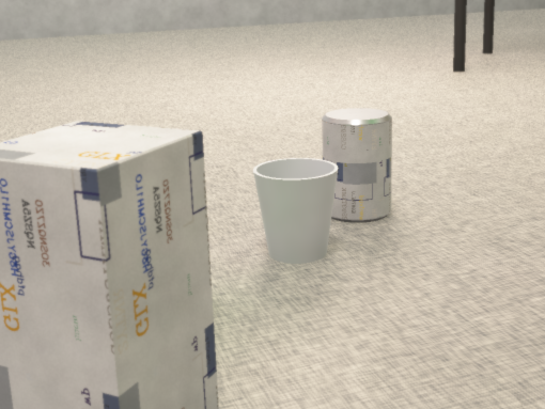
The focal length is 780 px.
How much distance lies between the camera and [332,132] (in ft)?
2.61

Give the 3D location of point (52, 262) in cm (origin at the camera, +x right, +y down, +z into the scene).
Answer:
(-8.6, 2.3, 31.0)

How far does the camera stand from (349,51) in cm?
232.9

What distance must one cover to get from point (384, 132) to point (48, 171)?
0.54 m

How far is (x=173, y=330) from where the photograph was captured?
34.4 cm

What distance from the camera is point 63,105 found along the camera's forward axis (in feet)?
5.18

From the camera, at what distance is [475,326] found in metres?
0.58

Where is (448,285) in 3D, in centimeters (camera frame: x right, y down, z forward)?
(14.8, 6.8, 65.5)

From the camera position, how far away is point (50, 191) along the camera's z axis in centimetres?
30.0

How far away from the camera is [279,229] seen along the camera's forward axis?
70.4cm

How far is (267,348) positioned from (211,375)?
0.614ft

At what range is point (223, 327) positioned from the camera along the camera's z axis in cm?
59.7
